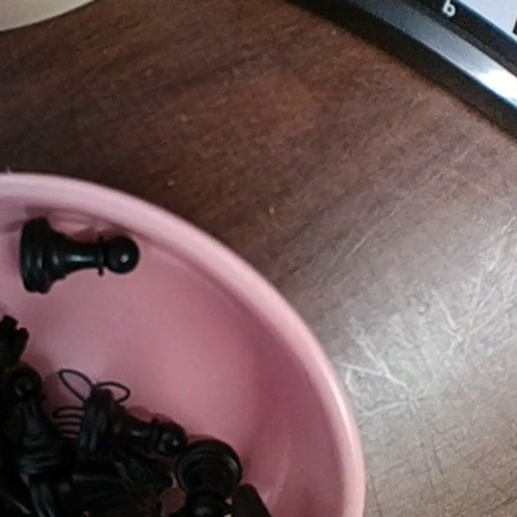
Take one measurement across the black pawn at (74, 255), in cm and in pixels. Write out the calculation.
Real size: about 2.4 cm
Endpoints: (20, 255), (138, 255)
Size in pixels = 138 - 20 = 118 px
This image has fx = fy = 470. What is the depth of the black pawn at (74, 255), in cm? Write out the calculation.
Depth = focal length * real size / size in pixels = 470 * 2.4 / 118 = 9.6 cm
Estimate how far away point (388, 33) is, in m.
0.090
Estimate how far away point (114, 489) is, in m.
0.101
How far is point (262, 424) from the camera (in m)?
0.106
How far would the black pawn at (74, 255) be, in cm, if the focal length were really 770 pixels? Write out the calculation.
Depth = focal length * real size / size in pixels = 770 * 2.4 / 118 = 15.7 cm
